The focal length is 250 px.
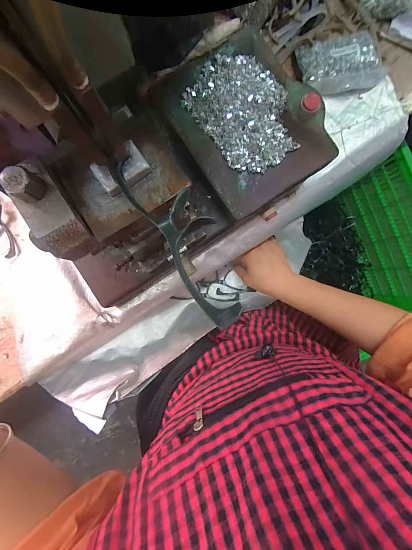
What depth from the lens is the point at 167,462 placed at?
0.221 m

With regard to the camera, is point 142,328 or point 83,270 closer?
point 83,270

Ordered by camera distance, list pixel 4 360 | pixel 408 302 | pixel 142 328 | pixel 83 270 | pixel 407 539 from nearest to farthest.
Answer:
1. pixel 407 539
2. pixel 83 270
3. pixel 4 360
4. pixel 142 328
5. pixel 408 302

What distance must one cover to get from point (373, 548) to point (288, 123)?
37.9 centimetres

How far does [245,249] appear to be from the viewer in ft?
1.298

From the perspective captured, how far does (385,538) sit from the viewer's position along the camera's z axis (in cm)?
13.3

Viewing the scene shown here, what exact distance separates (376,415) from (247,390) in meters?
0.111

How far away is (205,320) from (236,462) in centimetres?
28.0

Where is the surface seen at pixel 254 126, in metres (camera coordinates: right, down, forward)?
(0.060, -0.184, 0.307)

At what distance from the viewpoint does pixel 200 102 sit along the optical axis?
308 mm

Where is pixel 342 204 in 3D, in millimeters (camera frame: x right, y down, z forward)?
(857, -442, 1551)

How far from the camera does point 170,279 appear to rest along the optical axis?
375 millimetres

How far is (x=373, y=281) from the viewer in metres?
1.606

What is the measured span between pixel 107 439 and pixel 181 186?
1424mm

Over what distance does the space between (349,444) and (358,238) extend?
1646 mm

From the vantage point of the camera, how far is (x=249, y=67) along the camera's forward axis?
0.308 metres

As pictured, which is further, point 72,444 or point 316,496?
point 72,444

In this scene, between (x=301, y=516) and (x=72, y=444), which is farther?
(x=72, y=444)

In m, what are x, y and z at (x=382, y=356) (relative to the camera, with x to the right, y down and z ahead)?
(0.226, 0.104, 0.315)

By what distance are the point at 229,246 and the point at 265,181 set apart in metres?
0.110

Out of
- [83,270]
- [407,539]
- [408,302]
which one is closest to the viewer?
[407,539]

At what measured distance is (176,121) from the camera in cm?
30.2

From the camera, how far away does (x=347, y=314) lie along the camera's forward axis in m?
0.366
